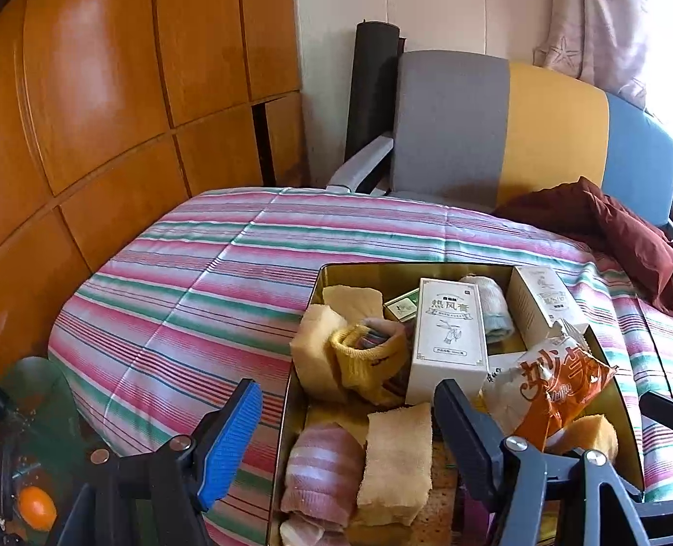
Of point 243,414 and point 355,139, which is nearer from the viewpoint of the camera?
point 243,414

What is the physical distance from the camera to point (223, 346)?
0.30 m

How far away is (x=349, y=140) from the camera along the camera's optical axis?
1.10 meters

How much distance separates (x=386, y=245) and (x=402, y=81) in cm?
76.4

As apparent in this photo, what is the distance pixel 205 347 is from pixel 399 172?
2.934 feet

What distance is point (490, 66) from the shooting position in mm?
710

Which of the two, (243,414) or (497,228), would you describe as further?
(497,228)

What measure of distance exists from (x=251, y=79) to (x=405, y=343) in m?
1.08

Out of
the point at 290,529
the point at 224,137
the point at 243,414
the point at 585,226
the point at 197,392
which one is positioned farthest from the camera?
the point at 224,137

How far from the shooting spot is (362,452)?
0.18 m

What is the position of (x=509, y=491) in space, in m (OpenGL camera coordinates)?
(0.041, -0.051, -0.048)

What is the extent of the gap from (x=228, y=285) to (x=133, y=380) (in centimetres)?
17.6

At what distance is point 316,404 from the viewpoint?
0.24m

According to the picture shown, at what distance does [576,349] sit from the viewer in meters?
0.16

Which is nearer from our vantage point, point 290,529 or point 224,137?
point 290,529

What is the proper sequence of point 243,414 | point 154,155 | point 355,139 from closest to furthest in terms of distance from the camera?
1. point 243,414
2. point 154,155
3. point 355,139

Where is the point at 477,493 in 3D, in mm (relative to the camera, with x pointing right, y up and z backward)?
(37, -57, -57)

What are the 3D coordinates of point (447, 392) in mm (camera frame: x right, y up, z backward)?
(39, -41, -93)

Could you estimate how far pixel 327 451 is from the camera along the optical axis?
0.17 meters

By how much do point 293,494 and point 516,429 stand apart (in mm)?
157

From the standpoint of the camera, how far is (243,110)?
91.5 centimetres

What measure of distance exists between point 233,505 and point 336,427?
109 mm

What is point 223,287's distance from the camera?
380 mm
